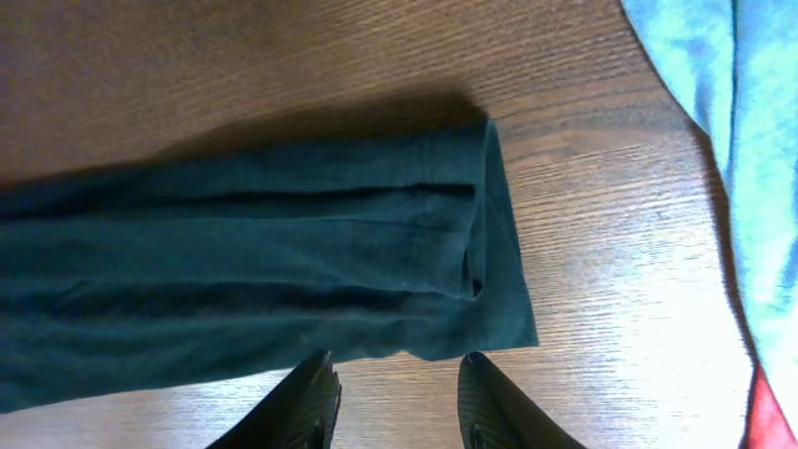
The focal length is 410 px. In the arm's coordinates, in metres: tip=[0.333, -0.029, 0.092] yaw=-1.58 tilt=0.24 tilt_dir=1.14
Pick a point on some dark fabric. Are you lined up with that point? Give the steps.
Dark fabric: pixel (195, 268)
Going straight down, the gripper lands at: (439, 240)
Gap right in the picture ≈ -0.128 m
Gap up in the picture ≈ -0.028 m
Picture right, in the arm's axes = (cos(yaw), sin(yaw)) = (cos(-1.58), sin(-1.58)) = (-0.009, -1.000)
Picture up, in the arm's axes = (-sin(yaw), cos(yaw)) = (1.000, -0.009)
Move = gap right × picture right + gap up × picture up = -0.128 × (-0.009, -1.000) + (-0.028) × (1.000, -0.009) = (-0.027, 0.128) m
Target = tip + move = (0.333, -0.029) + (-0.027, 0.128) = (0.306, 0.099) m
Distance to move = √((-0.027)² + 0.128²) = 0.131 m
Lined up (within 0.02 m)? 0.131 ≥ 0.02, so no
